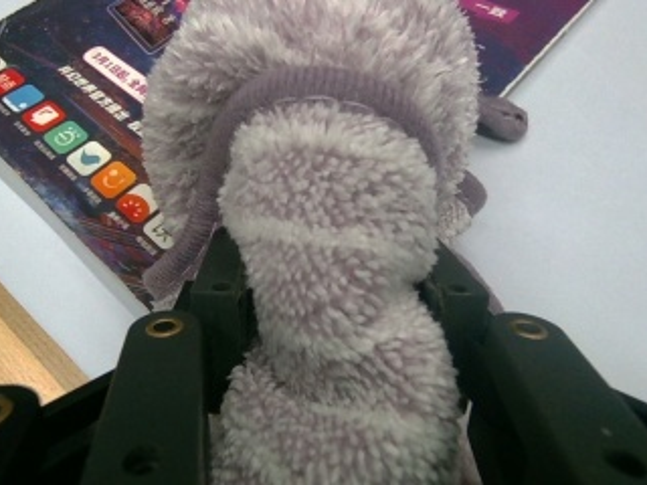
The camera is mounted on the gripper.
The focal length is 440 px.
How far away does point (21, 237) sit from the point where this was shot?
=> 13.8 cm
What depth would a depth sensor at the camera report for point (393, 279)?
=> 7.3 cm
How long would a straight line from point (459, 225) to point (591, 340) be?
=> 4.9 cm
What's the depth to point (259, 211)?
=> 7.6 cm
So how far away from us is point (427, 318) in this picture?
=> 7.6 cm
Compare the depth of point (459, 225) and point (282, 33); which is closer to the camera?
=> Point (282, 33)
